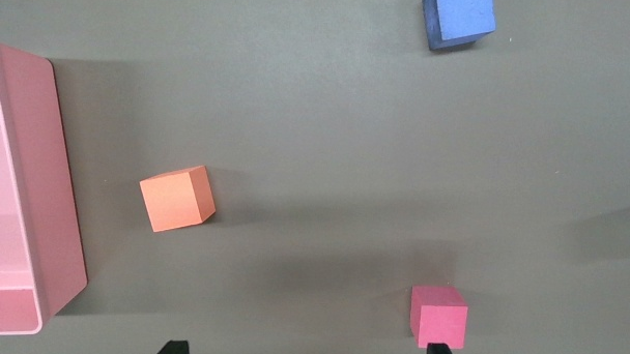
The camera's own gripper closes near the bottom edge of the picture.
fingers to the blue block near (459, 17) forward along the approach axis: 28 cm.
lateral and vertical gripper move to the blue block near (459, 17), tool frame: Right: 14 cm, up: 23 cm.
